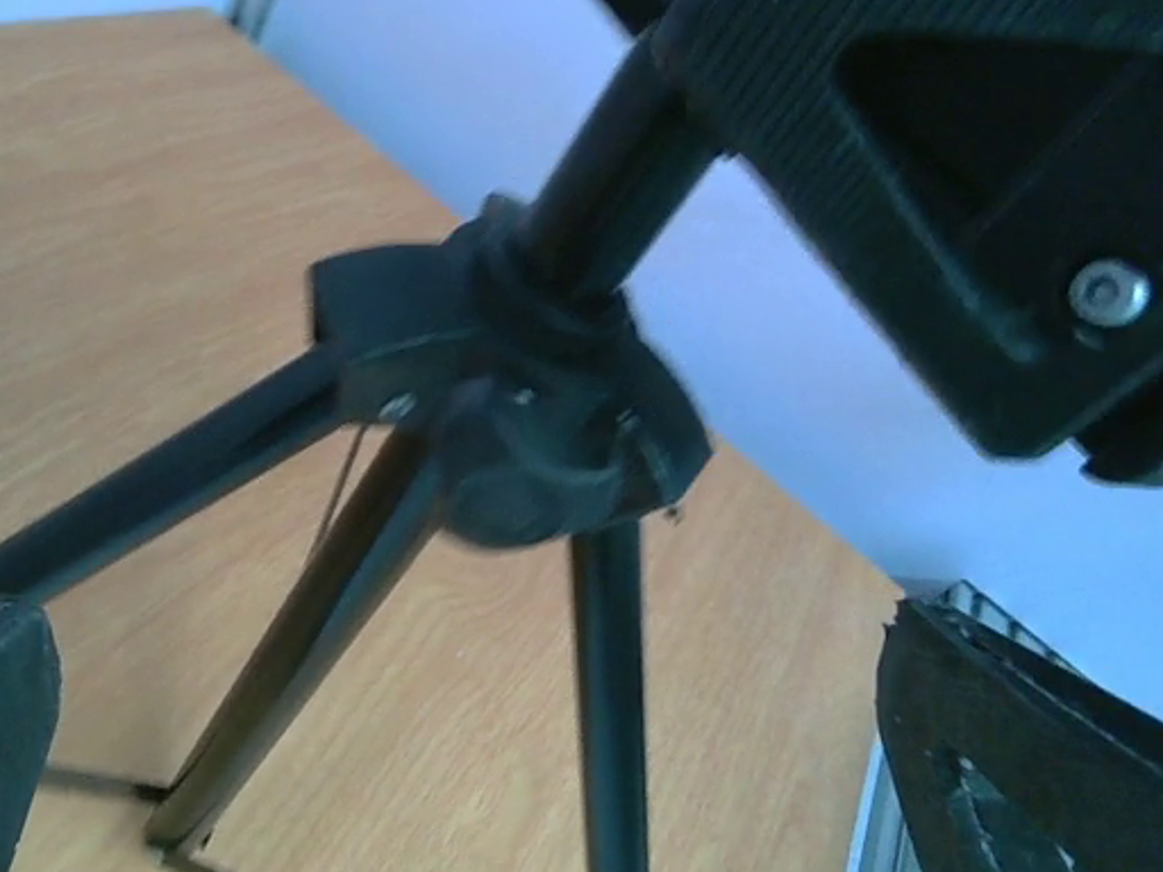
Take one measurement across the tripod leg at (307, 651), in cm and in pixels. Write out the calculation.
Real span ≈ 1.6 cm
Edges: (272, 629), (329, 665)
Span in pixels = √((329 − 272)² + (665 − 629)²) = 67 px
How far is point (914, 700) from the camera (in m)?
0.086
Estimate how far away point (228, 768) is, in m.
0.242
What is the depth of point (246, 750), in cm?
23.3
